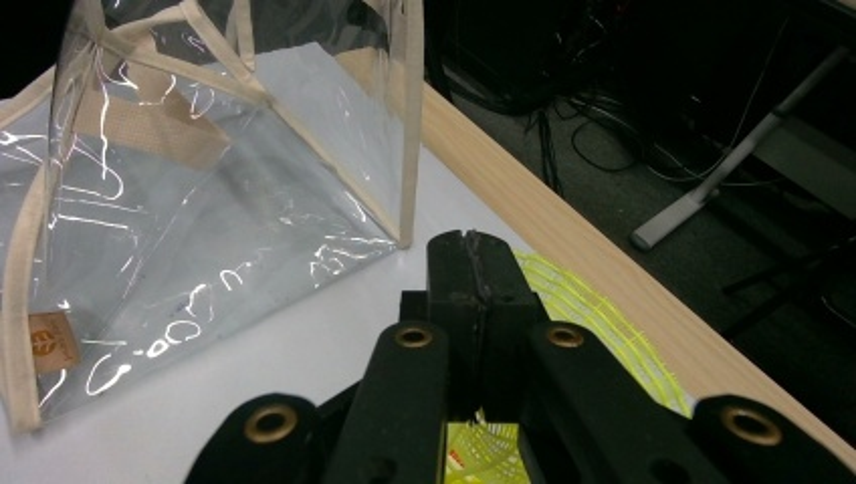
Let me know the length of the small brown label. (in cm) 3 centimeters
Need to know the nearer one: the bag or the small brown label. the small brown label
